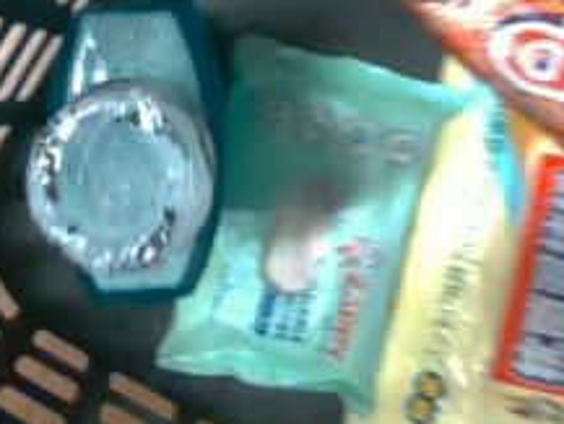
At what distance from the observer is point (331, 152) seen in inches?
11.43

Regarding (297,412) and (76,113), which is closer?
(76,113)

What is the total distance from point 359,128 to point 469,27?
0.049 meters

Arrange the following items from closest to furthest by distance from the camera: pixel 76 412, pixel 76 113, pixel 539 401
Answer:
pixel 76 113, pixel 76 412, pixel 539 401

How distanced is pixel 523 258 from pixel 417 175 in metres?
0.047

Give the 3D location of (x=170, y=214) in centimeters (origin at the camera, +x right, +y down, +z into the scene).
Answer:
(-1.9, 0.0, 14.7)

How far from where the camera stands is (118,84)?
145mm

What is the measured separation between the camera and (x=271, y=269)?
29.2 centimetres

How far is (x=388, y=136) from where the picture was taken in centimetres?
29.1

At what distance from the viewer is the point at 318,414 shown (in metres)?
0.321

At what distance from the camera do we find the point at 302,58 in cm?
29.3

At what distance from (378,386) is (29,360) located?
12.0 cm

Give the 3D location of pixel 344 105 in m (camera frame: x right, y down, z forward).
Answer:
(0.021, -0.037, 0.291)

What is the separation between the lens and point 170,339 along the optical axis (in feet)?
0.983

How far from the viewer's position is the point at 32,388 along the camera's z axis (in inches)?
10.26

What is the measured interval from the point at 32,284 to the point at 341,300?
113 millimetres

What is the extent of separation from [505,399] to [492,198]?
7.0 cm

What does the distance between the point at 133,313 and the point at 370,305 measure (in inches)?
3.44

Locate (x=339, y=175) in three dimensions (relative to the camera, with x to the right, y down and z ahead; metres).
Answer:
(0.020, -0.013, 0.291)

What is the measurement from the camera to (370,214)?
0.958ft

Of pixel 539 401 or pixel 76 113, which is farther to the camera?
pixel 539 401

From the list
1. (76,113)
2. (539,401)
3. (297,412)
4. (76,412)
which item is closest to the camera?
(76,113)
